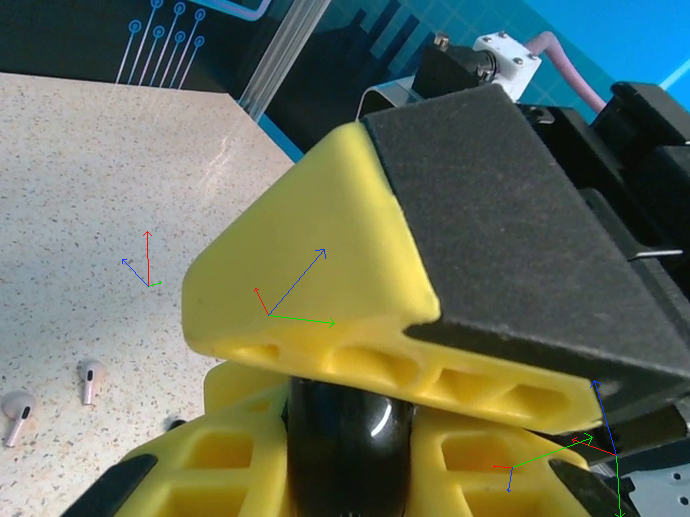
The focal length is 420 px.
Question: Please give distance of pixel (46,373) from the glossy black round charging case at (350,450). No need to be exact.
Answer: 0.33 metres

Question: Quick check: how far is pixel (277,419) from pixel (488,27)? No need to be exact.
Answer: 0.69 metres

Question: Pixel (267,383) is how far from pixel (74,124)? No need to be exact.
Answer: 0.52 metres

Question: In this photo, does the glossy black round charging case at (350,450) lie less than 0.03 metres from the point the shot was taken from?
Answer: No

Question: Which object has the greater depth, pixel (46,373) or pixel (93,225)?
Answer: Pixel (93,225)

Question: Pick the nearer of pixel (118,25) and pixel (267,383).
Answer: Pixel (267,383)

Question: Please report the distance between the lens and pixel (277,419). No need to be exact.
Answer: 0.07 metres

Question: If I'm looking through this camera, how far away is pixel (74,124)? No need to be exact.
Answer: 0.48 metres

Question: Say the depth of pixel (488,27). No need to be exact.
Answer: 0.62 metres

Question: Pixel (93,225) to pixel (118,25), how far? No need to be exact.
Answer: 0.29 metres

